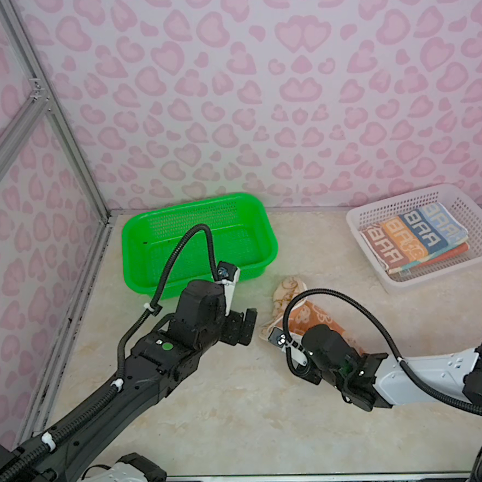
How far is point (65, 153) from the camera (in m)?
1.063
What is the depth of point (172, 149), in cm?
110.2
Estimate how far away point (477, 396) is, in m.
0.469
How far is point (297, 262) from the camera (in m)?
1.108
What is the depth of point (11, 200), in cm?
87.2
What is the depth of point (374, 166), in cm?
115.4
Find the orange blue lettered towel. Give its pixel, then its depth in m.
(429, 233), 1.095 m
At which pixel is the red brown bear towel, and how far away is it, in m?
(462, 248), 1.091 m
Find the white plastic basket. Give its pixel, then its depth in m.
(436, 231), 1.101 m
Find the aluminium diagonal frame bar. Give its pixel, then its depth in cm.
(39, 108), 89.6 cm
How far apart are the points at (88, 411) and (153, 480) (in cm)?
23.5
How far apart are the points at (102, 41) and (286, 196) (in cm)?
61.0
